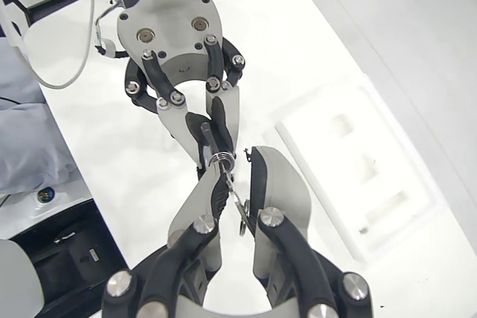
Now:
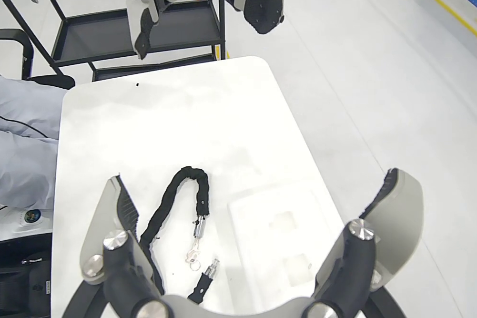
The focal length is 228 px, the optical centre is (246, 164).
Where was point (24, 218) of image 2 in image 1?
[38, 200]
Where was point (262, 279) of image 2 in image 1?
[334, 186]
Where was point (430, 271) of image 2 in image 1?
[431, 148]
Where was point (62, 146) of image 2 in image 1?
[53, 106]
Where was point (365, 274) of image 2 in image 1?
on the gripper
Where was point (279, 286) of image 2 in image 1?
[349, 188]
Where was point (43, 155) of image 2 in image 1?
[30, 125]
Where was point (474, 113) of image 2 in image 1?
out of view
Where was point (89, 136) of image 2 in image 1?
[81, 84]
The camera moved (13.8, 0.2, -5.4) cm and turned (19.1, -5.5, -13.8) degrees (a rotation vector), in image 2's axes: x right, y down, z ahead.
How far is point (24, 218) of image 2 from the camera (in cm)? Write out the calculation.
Match in image 1: (38, 200)
Lens distortion: too large to triangulate
Estimated depth ≈ 68.5 cm
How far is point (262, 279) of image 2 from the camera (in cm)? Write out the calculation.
Match in image 1: (334, 186)
Lens distortion: small
Without the rotation = (334, 186) rotated by (-19.1, 5.5, 13.8) degrees = (353, 299)
Shift in x = 353 - 262 = 91 px
Pixels from centre = 353 - 246 = 107 px
Depth = (focal length × move right - pixels from centre × move ahead) / shift = (228 × 13.8 - 107 × (-5.4)) / 91 = (3146.4 - (-577.8)) / 91 = 3724.2 / 91 = 40.9 cm
